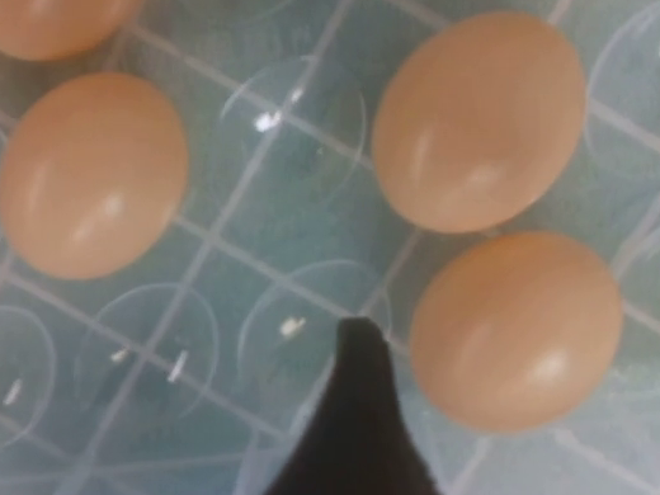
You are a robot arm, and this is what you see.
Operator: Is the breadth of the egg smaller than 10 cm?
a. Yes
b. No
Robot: a. Yes
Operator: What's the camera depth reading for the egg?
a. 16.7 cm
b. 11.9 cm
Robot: a. 16.7 cm
